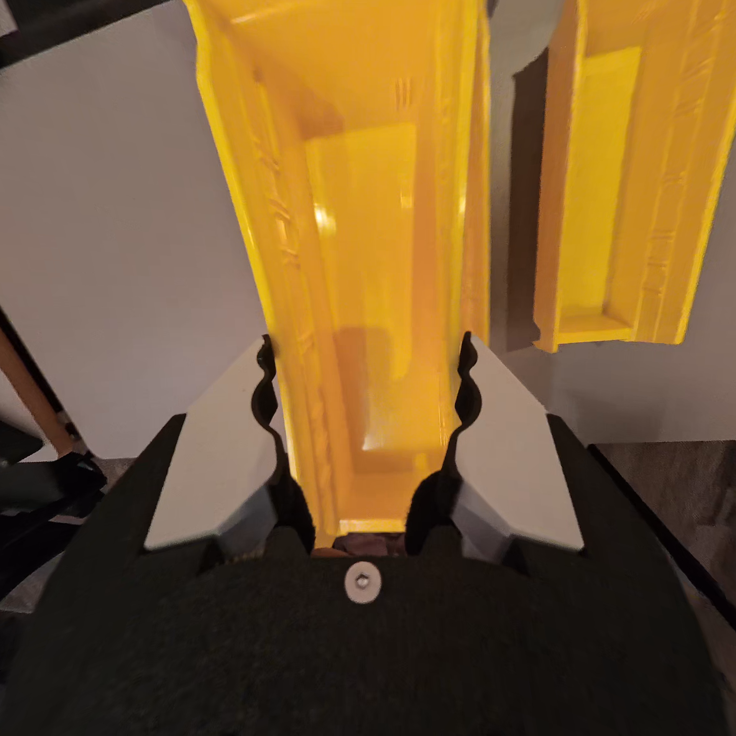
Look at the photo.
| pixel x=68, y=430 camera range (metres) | 0.628 |
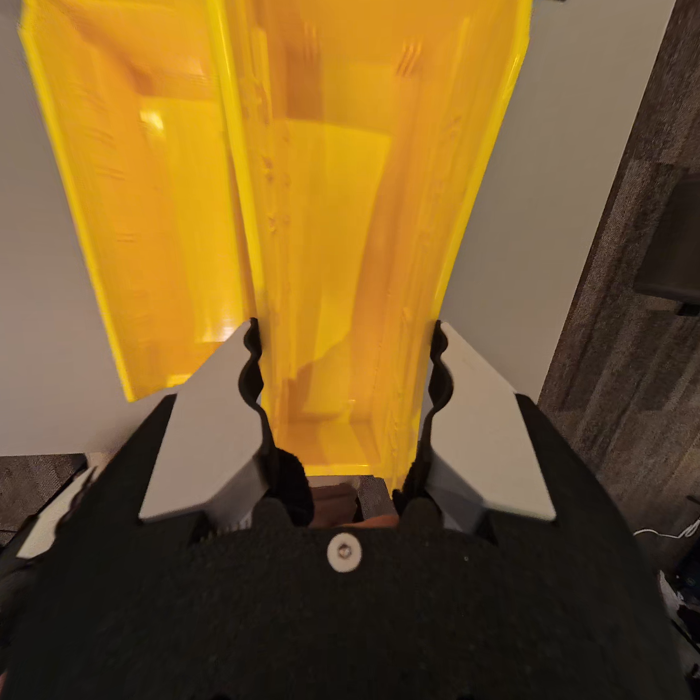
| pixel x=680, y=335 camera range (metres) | 1.295 |
